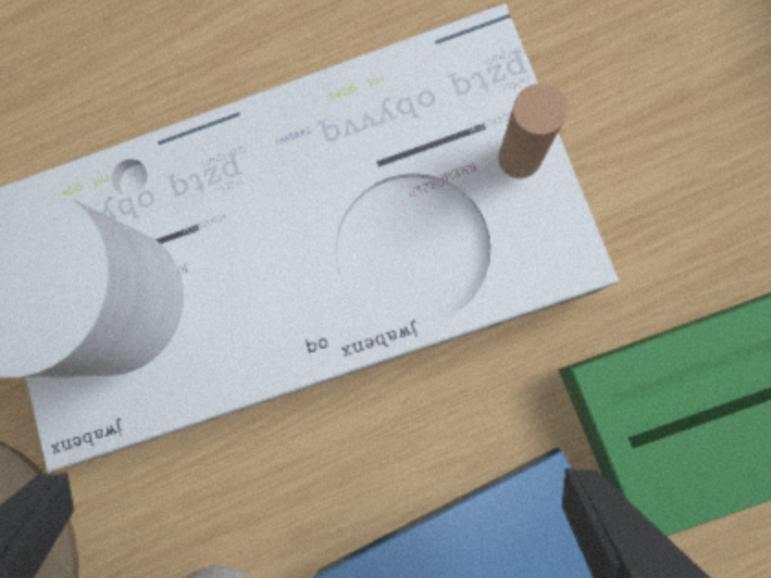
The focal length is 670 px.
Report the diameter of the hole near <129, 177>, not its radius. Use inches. roughly 0.5in
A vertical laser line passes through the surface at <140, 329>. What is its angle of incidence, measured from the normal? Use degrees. roughly 90°
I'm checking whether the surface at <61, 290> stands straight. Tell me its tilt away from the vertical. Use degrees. roughly 90°
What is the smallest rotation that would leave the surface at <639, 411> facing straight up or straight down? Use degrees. roughly 0°
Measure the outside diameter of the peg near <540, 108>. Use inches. roughly 0.5in
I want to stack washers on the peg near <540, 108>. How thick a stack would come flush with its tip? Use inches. roughly 1.4in
